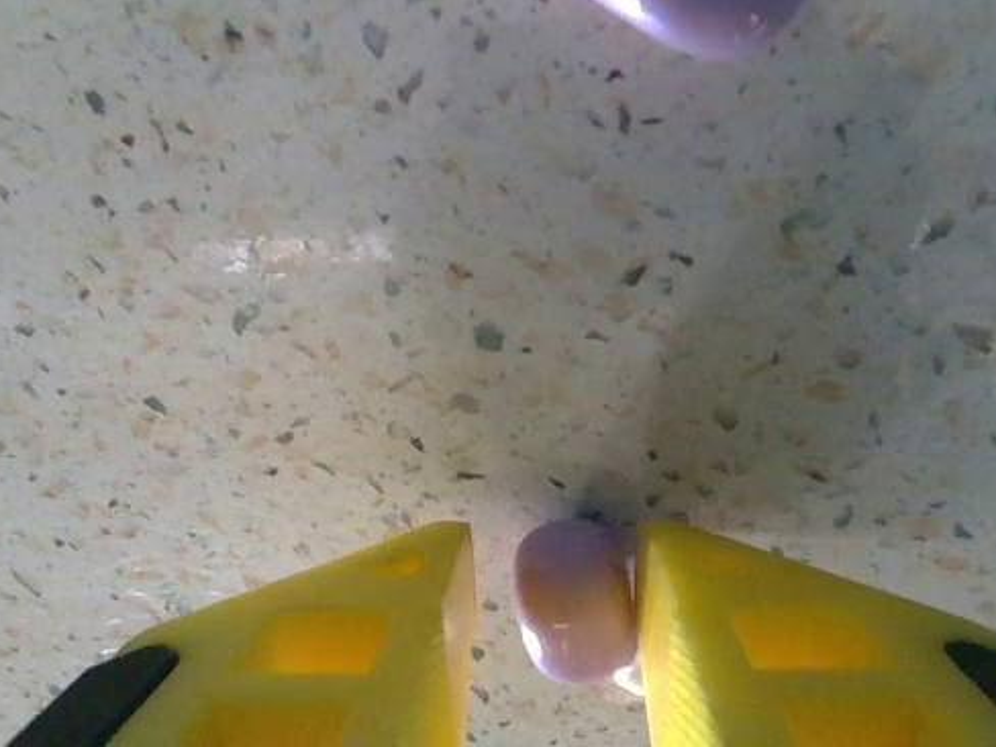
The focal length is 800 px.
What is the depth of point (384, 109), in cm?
7.6
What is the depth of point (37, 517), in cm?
11.6
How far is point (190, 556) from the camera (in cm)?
11.5
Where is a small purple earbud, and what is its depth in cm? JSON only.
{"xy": [574, 596], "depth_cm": 9.0}
